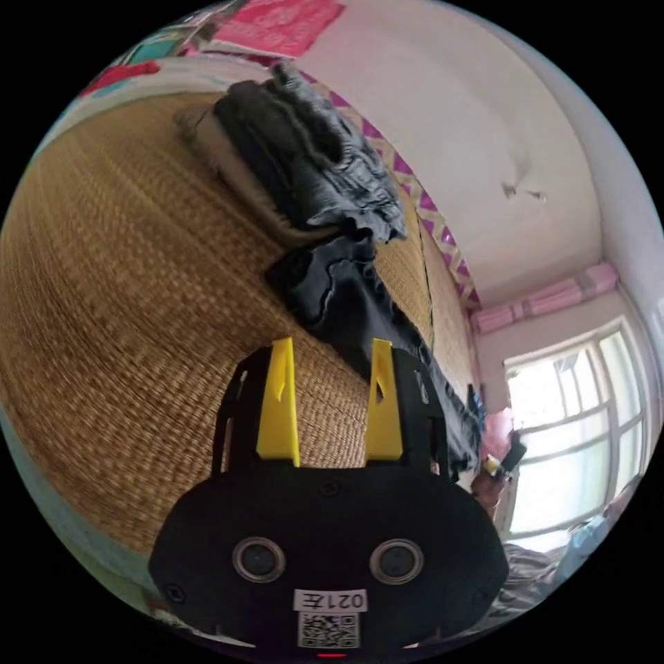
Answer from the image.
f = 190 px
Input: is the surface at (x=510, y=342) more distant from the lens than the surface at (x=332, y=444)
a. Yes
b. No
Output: a
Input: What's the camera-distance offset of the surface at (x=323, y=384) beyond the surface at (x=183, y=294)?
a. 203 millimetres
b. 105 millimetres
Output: b
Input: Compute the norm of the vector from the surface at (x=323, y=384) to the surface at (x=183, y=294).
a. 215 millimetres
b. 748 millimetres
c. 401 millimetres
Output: a
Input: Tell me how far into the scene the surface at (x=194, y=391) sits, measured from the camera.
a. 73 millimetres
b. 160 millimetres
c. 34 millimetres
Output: b
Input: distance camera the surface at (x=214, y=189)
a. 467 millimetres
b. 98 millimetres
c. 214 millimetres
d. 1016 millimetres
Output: c
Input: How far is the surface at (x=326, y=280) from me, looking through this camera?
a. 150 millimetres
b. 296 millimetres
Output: b
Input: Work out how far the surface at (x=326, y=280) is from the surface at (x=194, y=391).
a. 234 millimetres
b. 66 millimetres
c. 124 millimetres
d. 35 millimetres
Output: a
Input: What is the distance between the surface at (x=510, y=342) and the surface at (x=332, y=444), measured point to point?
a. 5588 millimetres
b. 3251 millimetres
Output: b
